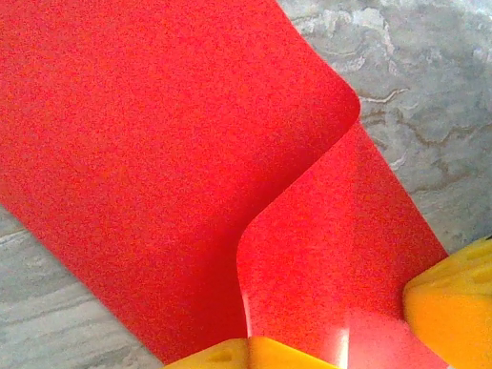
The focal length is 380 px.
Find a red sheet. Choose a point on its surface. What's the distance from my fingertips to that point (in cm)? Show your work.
Where the fingertips would meet: at (246, 360), depth: about 9.3 cm
Red sheet: at (135, 123), depth: about 9.6 cm
Forward = object depth - fingertip depth = 9.6 - 9.3 = 0.3 cm
Right of the fingertips: about -2.8 cm
Down from the fingertips: about -6.0 cm
Total distance = sqrt(forward^2 + right^2 + down^2) = sqrt(0.3^2 + (-2.8)^2 + (-6.0)^2) = 6.6 cm
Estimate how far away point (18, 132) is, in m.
0.087
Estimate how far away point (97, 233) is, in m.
0.094
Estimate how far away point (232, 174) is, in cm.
10.6
